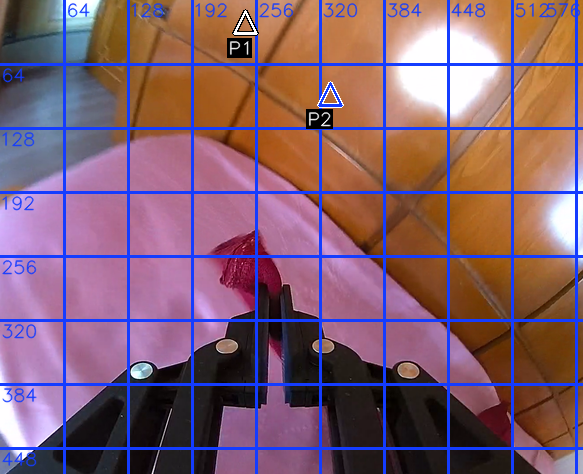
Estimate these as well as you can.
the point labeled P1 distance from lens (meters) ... 0.437
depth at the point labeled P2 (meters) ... 0.456
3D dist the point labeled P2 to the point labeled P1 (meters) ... 0.251
